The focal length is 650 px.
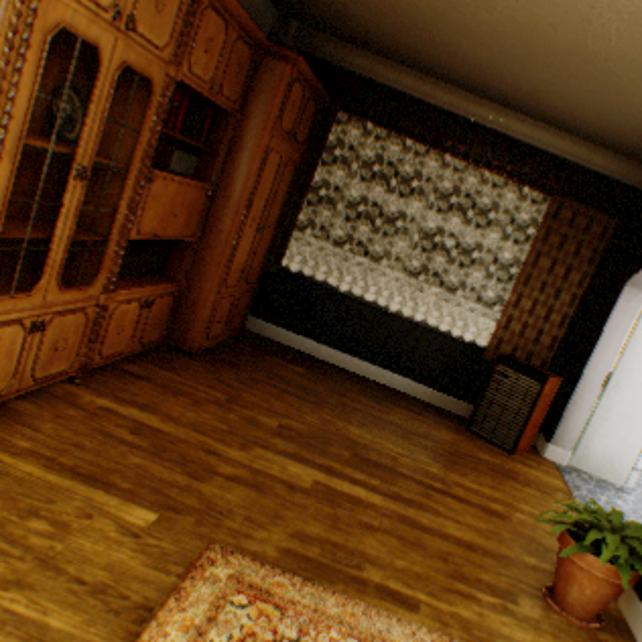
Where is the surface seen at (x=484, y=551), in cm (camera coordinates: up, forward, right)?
(-148, 393, 105)

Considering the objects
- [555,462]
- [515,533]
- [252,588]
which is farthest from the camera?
[555,462]

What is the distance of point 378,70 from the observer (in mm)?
7015

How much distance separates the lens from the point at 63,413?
3.85 meters

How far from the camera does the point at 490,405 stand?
659cm

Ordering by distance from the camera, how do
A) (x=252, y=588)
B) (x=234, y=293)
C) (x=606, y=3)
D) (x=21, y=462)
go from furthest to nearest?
(x=234, y=293), (x=606, y=3), (x=21, y=462), (x=252, y=588)

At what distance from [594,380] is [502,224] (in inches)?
77.6

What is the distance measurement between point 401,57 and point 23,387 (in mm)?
4760

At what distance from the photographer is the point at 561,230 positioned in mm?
6804

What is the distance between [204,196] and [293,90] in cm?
118

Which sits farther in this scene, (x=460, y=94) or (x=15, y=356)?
(x=460, y=94)

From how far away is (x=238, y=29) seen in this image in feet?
15.6

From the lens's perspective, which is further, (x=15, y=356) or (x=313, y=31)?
(x=313, y=31)

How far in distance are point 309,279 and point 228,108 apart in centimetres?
273

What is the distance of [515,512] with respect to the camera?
15.8 feet

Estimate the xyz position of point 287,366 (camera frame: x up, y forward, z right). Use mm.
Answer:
(-494, 6633, -305)

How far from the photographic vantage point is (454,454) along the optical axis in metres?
5.74

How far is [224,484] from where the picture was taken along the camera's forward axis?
365cm

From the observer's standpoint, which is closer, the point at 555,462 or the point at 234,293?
the point at 234,293

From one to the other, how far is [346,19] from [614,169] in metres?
3.10

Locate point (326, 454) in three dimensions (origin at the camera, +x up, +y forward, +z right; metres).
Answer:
(-0.98, 4.64, 0.06)

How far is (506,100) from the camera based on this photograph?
6435 millimetres

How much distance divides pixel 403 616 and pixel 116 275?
8.97 ft
